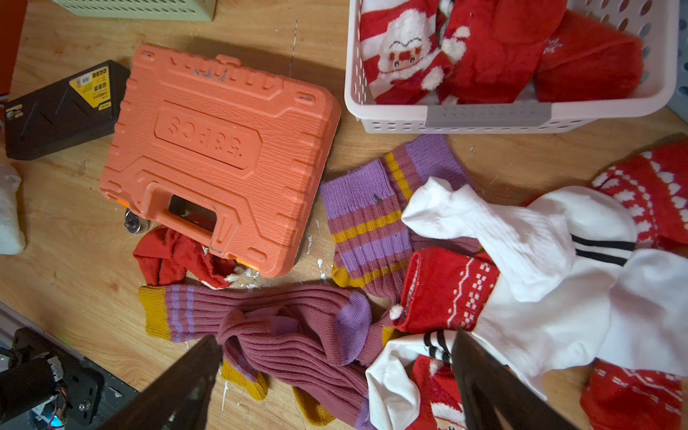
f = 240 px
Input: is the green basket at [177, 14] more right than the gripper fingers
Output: no
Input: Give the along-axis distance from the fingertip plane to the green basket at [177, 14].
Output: Close to 0.342 metres.
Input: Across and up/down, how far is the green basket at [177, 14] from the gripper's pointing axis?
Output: It's 0.221 metres left and 0.164 metres up.
